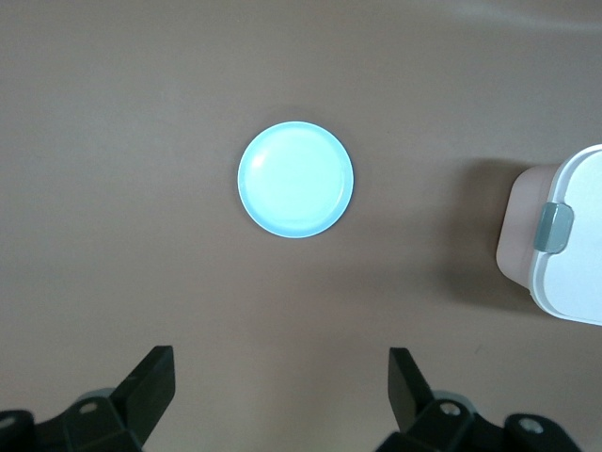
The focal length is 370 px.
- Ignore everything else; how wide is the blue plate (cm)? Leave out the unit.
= 18.9
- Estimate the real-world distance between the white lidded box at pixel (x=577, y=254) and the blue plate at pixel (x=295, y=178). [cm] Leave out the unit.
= 41.1
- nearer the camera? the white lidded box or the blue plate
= white lidded box
